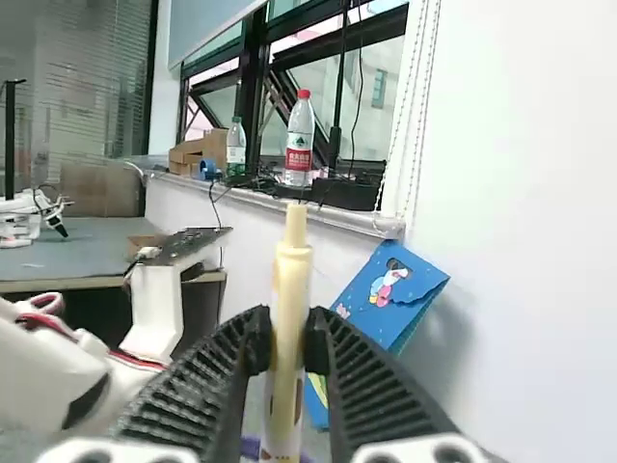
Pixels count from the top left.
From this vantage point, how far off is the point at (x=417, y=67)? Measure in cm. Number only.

71.6

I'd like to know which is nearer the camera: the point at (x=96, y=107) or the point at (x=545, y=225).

point at (x=545, y=225)

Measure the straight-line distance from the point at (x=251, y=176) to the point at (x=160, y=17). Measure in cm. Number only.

154.6

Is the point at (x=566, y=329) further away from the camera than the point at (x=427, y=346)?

Nope

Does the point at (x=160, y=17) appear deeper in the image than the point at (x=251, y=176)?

Yep

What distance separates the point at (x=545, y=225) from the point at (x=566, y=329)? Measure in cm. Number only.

12.4

